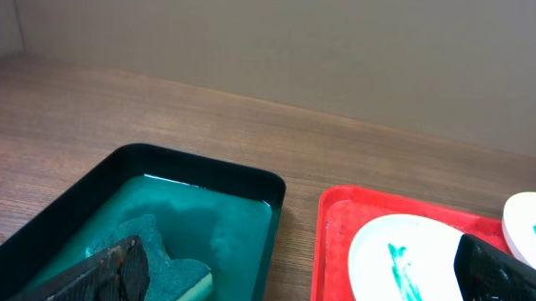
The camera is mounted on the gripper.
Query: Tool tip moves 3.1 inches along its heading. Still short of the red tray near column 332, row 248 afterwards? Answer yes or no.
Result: yes
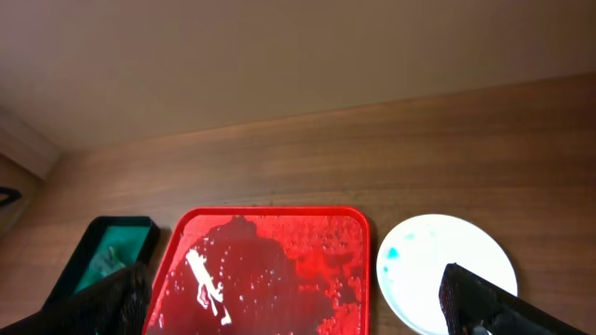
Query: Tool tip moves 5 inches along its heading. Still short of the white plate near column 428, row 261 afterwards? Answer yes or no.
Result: yes
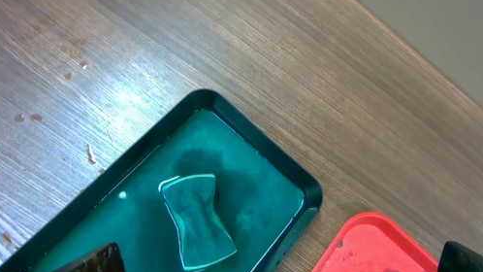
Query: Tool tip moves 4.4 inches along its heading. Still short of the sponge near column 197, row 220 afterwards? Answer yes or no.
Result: yes
